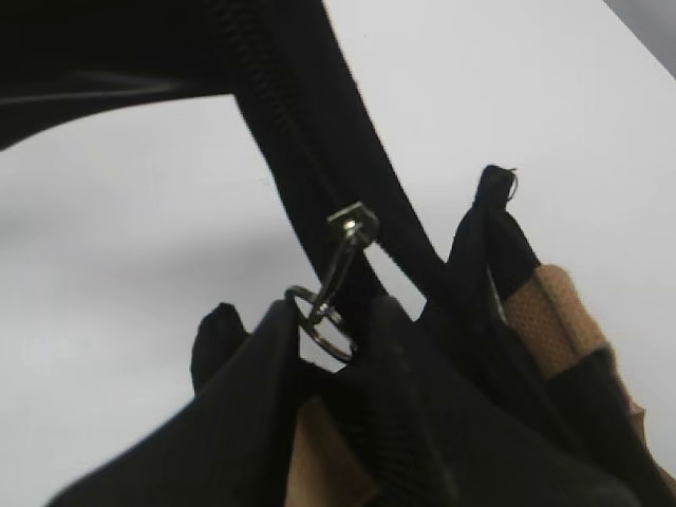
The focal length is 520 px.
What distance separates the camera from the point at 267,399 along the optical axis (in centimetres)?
7.8

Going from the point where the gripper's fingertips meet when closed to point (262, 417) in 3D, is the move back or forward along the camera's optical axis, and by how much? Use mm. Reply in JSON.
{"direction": "back", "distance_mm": 48}

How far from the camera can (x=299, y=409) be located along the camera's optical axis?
0.362 ft

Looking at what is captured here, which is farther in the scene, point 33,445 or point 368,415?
point 33,445

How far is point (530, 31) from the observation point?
1.491ft

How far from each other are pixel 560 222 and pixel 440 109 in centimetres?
12.9

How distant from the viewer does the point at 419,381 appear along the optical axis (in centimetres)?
8.4

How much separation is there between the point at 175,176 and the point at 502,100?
0.847ft

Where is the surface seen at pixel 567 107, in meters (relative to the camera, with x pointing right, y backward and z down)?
(0.176, -0.405, -0.099)

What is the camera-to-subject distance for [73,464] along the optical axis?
0.279 metres

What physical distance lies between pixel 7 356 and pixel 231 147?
0.646 ft

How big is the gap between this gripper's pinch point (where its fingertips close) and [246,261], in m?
0.225

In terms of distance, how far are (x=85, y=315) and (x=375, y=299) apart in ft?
0.875

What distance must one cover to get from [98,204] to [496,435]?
0.356 meters

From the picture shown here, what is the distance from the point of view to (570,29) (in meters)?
0.453

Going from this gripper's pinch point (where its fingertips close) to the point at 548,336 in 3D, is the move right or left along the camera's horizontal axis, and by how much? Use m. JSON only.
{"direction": "right", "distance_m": 0.051}

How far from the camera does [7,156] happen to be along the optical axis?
0.396m

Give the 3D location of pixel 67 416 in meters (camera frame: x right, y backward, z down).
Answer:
(-0.153, -0.292, 0.102)

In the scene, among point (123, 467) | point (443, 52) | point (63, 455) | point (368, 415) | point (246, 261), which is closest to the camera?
point (123, 467)

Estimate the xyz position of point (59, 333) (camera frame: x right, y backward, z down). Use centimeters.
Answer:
(-17.1, -31.8, 6.0)

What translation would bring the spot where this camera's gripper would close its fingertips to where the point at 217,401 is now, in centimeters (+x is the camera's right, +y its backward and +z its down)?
(-1.7, 4.4, -0.1)

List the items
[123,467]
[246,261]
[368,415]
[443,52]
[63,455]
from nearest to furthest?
[123,467], [368,415], [63,455], [246,261], [443,52]

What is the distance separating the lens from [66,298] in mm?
330

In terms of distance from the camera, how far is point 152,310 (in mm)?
324

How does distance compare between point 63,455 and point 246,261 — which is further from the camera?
point 246,261

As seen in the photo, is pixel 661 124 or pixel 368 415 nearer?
pixel 368 415

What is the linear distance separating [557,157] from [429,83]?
118mm
